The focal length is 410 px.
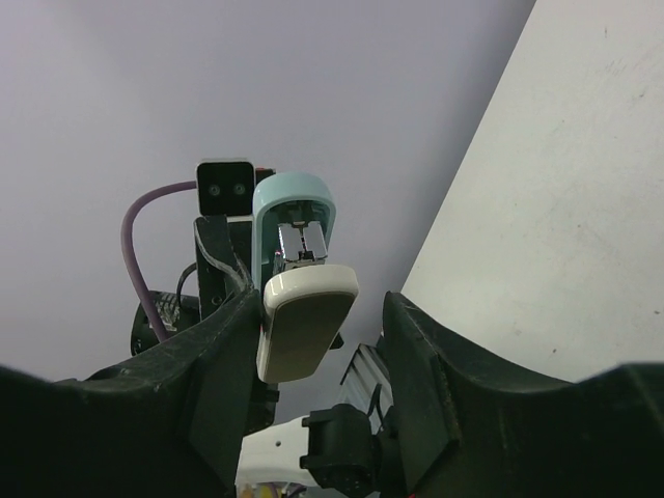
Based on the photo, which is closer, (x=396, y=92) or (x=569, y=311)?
(x=569, y=311)

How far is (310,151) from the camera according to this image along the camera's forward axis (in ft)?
2.296

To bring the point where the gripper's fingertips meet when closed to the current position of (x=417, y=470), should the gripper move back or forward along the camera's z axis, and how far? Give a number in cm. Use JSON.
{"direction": "back", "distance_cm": 5.6}

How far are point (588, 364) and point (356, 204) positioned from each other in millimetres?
456

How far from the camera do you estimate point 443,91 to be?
72.8cm

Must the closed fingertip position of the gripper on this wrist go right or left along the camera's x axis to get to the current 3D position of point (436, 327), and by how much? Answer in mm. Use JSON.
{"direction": "right", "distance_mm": 30}

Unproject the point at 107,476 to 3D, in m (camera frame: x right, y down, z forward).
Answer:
(-0.028, 0.029, 0.051)

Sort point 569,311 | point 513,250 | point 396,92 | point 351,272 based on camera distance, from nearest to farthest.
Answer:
point 351,272, point 569,311, point 513,250, point 396,92

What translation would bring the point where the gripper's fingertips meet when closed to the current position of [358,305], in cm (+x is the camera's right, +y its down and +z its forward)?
(5.7, 9.1, 62.8)

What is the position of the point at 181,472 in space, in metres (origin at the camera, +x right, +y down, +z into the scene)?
(-0.026, 0.039, 0.069)

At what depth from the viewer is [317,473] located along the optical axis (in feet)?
1.449

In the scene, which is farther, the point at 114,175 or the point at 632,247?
the point at 114,175

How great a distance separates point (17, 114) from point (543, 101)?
0.753m

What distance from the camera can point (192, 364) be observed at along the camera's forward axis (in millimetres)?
79

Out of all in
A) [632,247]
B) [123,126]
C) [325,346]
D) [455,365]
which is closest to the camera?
[455,365]

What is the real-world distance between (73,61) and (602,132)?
70.8cm

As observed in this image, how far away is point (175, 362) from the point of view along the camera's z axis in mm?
80

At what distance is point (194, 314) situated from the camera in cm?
31.5

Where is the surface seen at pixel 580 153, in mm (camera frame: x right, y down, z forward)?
(285, -108, 460)

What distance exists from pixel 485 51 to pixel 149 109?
58.4 centimetres

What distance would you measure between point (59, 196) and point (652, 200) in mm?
760

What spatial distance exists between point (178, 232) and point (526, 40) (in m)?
0.642

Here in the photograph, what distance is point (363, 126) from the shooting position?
2.330ft

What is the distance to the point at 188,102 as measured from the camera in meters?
0.641

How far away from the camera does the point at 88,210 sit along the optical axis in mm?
643

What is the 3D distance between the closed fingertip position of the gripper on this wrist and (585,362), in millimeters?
327
